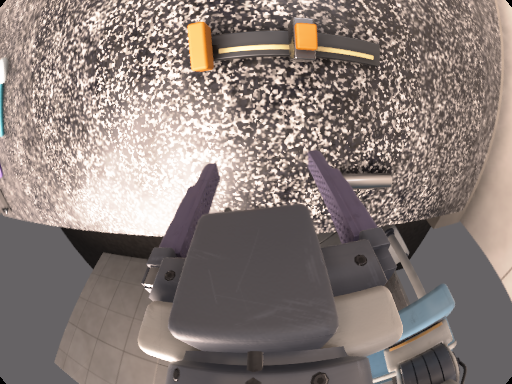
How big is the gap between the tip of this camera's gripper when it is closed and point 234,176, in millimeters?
63

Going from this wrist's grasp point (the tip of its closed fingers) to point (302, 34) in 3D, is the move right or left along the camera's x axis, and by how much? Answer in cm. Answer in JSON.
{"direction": "right", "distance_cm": 2.8}

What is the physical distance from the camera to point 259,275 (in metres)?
0.034

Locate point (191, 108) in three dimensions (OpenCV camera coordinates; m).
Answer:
(-0.067, -0.086, 0.176)

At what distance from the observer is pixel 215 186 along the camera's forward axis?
154 mm

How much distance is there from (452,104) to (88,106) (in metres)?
0.502

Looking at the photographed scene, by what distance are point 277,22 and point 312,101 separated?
3.48 inches

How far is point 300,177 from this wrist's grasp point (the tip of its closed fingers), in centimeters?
7.2

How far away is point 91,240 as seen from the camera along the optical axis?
168.9 centimetres

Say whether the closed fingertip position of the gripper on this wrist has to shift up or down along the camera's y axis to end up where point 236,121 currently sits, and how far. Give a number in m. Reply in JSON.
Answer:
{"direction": "up", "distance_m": 0.048}

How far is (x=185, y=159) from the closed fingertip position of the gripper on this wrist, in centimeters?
9.9

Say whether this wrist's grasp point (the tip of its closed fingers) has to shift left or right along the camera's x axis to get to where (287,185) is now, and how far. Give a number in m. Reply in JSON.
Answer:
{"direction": "right", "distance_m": 0.032}

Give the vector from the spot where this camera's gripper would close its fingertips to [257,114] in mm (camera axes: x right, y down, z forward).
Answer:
(-4, -54, 14)

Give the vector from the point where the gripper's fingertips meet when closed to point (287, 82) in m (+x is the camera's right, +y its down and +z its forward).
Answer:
(0.025, -0.082, -0.005)

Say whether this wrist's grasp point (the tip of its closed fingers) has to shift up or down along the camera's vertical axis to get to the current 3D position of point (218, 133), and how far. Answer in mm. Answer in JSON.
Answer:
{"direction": "up", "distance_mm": 38}

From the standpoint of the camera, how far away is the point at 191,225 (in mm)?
102

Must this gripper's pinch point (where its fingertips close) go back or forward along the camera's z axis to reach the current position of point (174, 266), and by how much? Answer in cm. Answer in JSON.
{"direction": "back", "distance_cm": 10.3}

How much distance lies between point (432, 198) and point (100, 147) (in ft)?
1.767

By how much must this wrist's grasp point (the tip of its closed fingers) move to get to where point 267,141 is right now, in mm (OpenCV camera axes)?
(6, -29, 30)

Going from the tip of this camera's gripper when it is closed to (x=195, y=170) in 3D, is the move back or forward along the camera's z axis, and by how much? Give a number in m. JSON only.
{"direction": "forward", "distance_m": 0.050}
